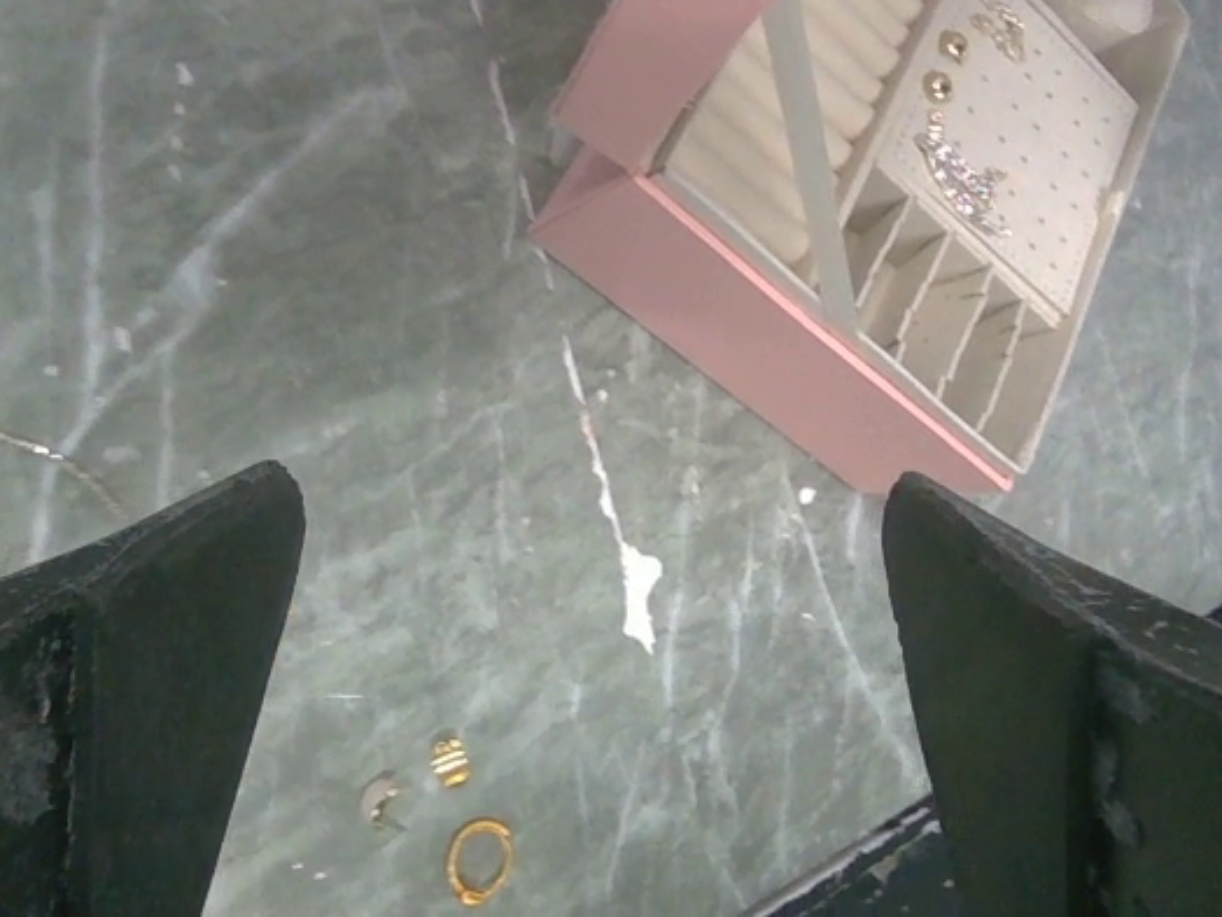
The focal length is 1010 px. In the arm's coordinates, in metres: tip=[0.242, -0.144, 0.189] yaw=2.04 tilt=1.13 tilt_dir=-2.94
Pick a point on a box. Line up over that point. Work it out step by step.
Box: at (854, 129)
Going straight down, the gripper lands at: (316, 507)
Offset right in the picture ≈ 0.152 m
Offset up in the picture ≈ 0.127 m
Picture right, in the arm's axes = (cos(yaw), sin(yaw)) = (cos(2.04), sin(2.04)) = (-0.452, 0.892)
Picture up, in the arm's axes = (-sin(yaw), cos(yaw)) = (-0.892, -0.452)
Move = offset right × picture right + offset up × picture up = 0.152 × (-0.452, 0.892) + 0.127 × (-0.892, -0.452) = (-0.182, 0.078) m
New position = tip + move = (0.242, -0.144) + (-0.182, 0.078) = (0.060, -0.066) m
Length of the move = √((-0.182)² + 0.078²) = 0.198 m
Lined up before moving (within 0.02 m)? 0.198 ≥ 0.02, so no
